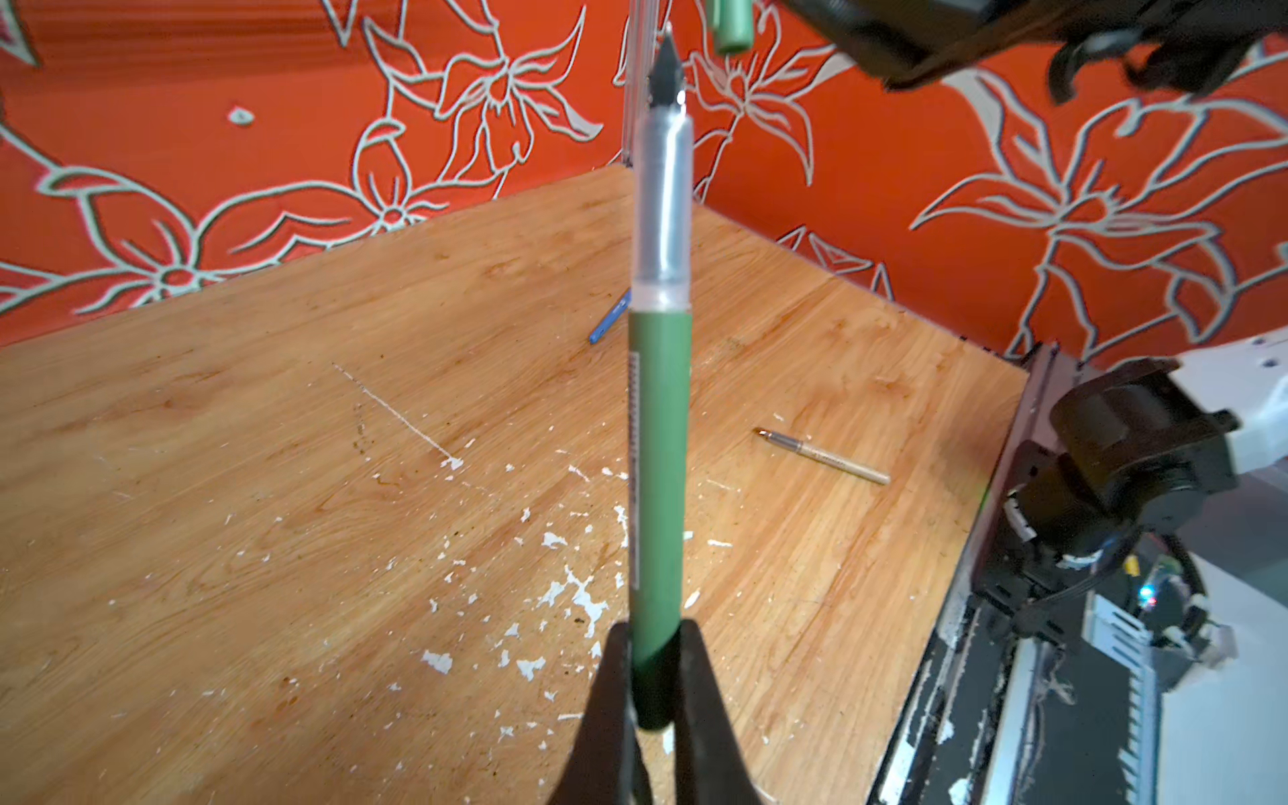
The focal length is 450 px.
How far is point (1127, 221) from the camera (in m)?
0.497
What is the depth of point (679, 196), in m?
0.077
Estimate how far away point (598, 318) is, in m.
0.523
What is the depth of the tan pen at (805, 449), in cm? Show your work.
Real size ≈ 12.5 cm
Endpoints: (755, 430), (889, 482)
Apparent size = √((889 - 755)² + (482 - 430)²) = 144 px
Depth = focal length · real size / apparent size = 450 · 12.5 / 144 = 39.1 cm
